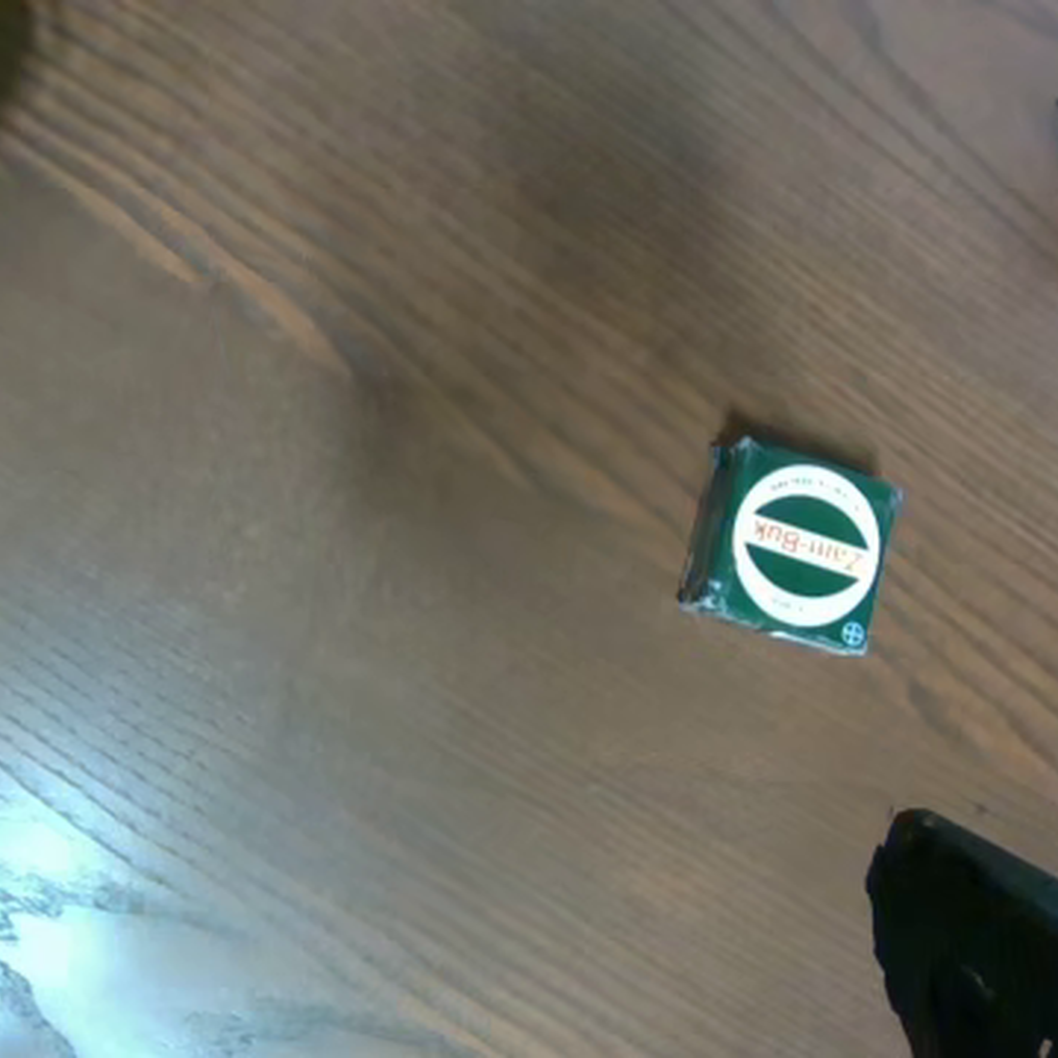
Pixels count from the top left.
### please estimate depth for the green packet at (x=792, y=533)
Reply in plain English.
The camera is separated from the green packet at (x=792, y=533) by 331 mm.

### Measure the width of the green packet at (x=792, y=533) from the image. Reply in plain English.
The green packet at (x=792, y=533) measures 64 mm across.

